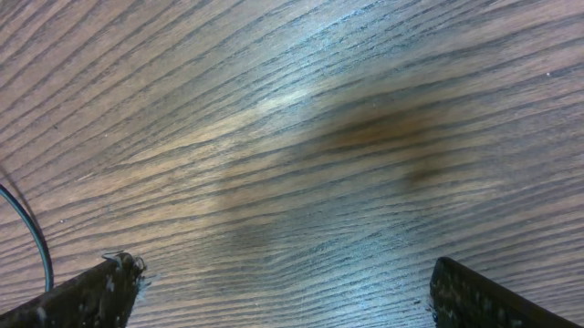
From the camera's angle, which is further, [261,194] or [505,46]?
[261,194]

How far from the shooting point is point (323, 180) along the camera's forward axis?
13.7 cm

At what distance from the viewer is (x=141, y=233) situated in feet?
0.546

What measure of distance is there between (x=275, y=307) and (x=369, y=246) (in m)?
0.062

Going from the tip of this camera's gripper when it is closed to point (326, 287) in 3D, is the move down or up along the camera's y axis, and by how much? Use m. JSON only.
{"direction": "down", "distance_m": 0.028}

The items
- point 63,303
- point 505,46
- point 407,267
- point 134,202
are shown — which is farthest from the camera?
point 134,202

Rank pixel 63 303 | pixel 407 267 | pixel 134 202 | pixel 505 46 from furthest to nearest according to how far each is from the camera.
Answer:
pixel 134 202, pixel 407 267, pixel 505 46, pixel 63 303

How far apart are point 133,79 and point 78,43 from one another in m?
0.035

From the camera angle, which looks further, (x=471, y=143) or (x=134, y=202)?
(x=134, y=202)

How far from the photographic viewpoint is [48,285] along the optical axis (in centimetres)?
19.0

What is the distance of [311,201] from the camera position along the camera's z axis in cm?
14.1

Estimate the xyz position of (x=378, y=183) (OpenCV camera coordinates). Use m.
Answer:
(0.040, 0.009, 0.132)

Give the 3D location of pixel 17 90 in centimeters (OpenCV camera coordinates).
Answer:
(-15.1, -4.0, 16.3)

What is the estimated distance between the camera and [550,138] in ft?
0.374

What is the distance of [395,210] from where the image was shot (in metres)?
0.133

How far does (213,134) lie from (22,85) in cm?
11.5

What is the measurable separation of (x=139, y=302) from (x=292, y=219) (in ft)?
0.377

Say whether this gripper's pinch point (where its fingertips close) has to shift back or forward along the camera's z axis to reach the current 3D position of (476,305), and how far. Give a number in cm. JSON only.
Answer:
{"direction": "back", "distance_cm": 2.2}

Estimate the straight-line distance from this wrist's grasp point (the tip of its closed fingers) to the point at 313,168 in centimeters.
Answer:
5.4

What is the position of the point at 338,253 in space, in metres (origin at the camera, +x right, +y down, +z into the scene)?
(0.024, 0.044, 0.144)

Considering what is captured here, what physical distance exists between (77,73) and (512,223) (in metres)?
0.219

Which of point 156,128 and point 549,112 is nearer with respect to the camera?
point 549,112

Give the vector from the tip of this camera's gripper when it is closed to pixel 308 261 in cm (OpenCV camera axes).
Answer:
(1.0, 1.5, 5.3)

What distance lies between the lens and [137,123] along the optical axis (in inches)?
5.96

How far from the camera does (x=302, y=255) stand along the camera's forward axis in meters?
0.148

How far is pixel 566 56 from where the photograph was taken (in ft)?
0.352
